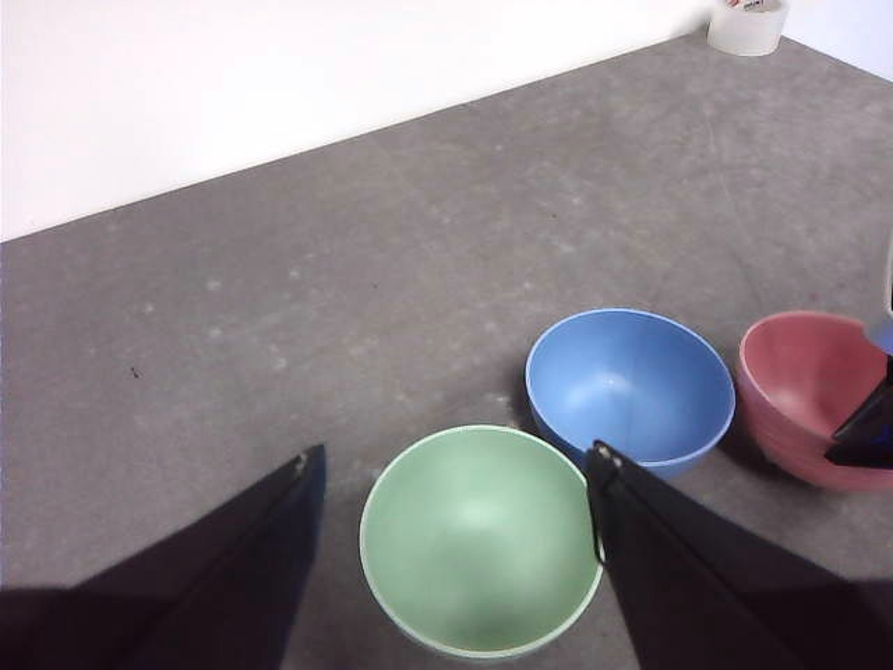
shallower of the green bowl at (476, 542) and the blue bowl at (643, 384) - the green bowl
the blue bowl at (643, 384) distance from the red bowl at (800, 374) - 0.121 metres
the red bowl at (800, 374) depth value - 0.511 metres
